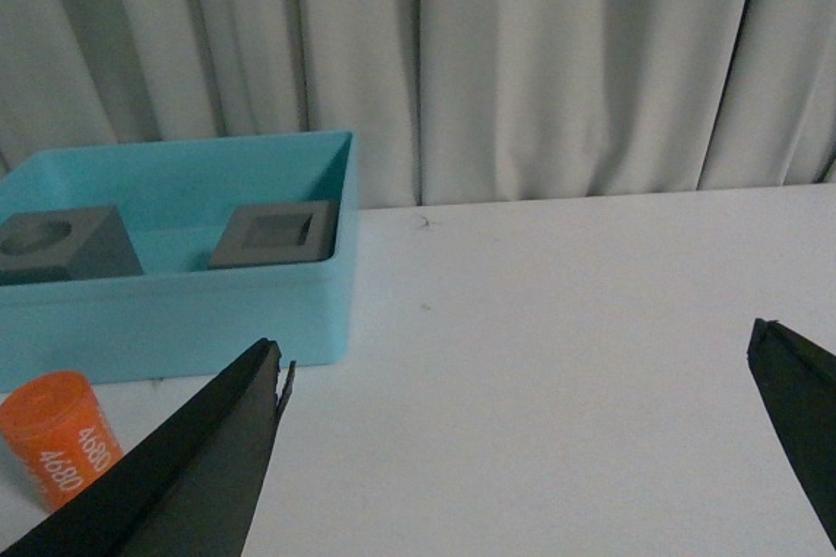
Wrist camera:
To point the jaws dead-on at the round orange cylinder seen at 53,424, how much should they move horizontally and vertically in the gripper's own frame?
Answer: 22.6 centimetres left; 19.2 centimetres down.
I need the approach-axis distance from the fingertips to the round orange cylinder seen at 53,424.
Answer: 14.1 centimetres.
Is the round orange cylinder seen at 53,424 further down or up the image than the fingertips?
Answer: Down.
